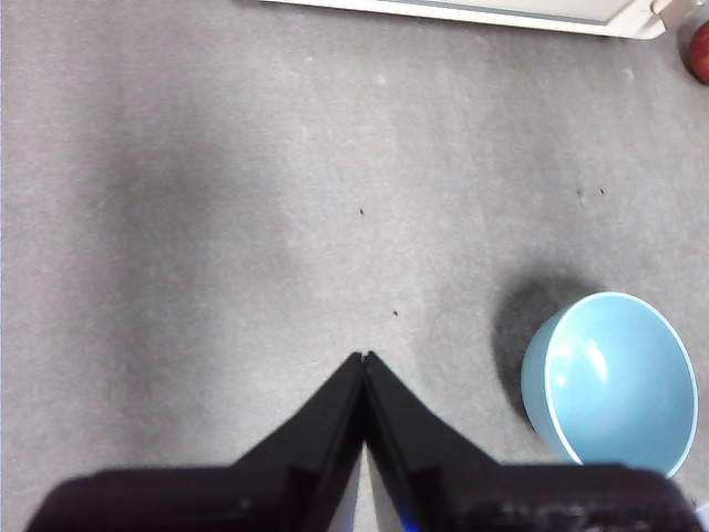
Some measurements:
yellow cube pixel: not in view
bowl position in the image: (x=609, y=382)
